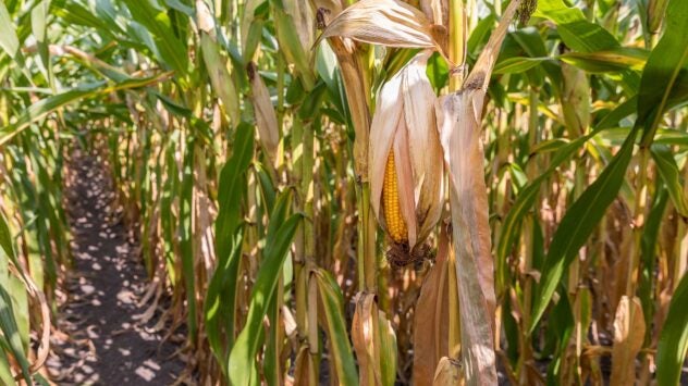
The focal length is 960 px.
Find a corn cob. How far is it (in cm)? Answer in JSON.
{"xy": [393, 203], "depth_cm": 114.3}
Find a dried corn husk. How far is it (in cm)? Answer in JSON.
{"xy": [408, 150], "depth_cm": 110.9}
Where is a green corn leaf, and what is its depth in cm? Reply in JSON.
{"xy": [580, 226], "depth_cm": 152.9}
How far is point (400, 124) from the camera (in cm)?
110.7
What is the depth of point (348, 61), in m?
1.224
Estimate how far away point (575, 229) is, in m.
1.532
